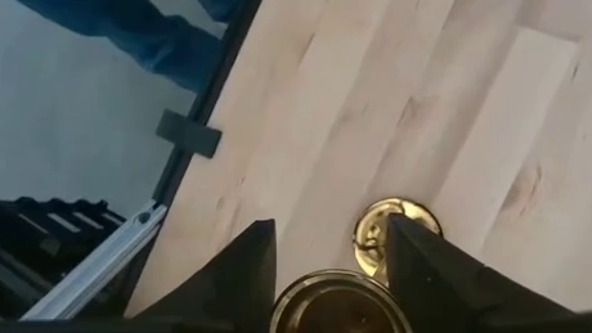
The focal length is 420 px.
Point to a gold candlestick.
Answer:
(344, 323)

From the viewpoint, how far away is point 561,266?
0.952 ft

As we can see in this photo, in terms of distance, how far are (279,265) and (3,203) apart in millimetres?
317

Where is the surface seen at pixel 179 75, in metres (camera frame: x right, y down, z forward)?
(-0.266, -0.209, 0.947)

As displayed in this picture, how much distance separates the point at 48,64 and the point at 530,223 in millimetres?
1470

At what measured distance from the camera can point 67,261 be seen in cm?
41.4

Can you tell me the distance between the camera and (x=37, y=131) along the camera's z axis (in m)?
1.328

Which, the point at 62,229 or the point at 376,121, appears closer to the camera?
the point at 376,121

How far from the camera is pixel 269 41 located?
1.171 ft

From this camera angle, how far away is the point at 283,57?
353 millimetres

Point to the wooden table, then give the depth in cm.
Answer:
(554, 121), 29.7 cm

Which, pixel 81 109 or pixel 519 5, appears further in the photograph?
pixel 81 109

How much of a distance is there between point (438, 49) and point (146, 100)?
106.9cm

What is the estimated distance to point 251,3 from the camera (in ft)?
1.186

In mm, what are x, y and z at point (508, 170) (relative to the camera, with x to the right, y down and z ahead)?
(154, 3, 303)

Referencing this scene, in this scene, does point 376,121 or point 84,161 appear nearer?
point 376,121

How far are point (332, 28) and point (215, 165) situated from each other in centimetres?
15.2

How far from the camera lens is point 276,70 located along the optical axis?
354 mm

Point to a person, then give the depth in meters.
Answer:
[129, 5], 0.760 meters

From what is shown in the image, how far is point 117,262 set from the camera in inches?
13.68
